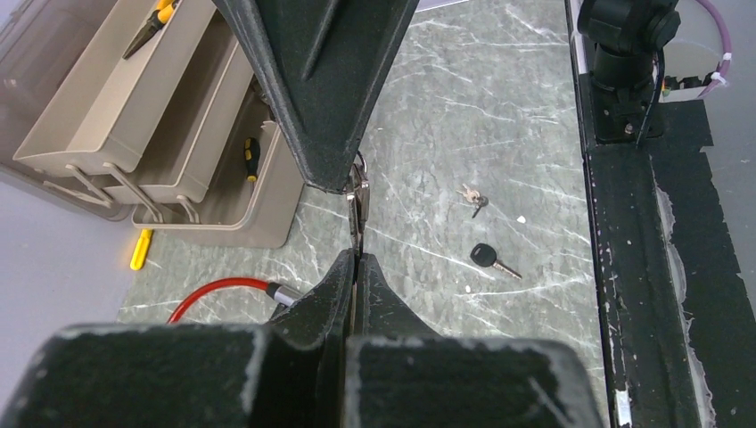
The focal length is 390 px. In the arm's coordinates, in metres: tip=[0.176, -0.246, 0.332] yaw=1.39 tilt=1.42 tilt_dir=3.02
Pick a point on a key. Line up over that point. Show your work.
Key: pixel (484, 253)
Going straight down, the gripper lands at: (481, 372)
Offset right in the image ≈ 0.020 m
Offset up in the image ≈ 0.131 m
Image right, in the arm's axes = (cos(yaw), sin(yaw)) = (cos(1.39), sin(1.39)) = (0.180, 0.984)
Image up, in the arm's axes = (-sin(yaw), cos(yaw)) = (-0.984, 0.180)
Move = offset right × image right + offset up × image up = 0.020 × (0.180, 0.984) + 0.131 × (-0.984, 0.180) = (-0.125, 0.043) m
Goal = tip + move = (0.176, -0.246) + (-0.125, 0.043) = (0.051, -0.203) m
Length of the move = √((-0.125)² + 0.043²) = 0.132 m
Already lined up (within 0.02 m)? 0.132 ≥ 0.02, so no
